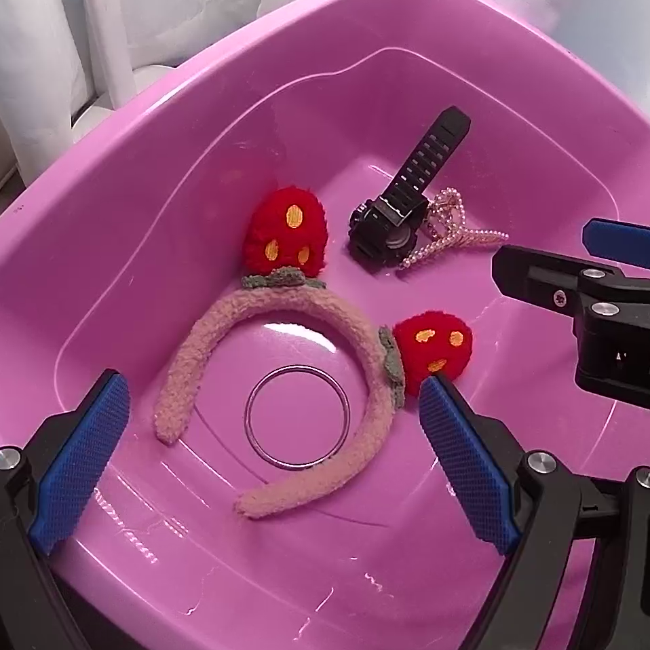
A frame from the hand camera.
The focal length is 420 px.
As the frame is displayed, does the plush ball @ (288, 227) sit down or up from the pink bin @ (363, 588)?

up

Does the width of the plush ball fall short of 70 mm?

yes

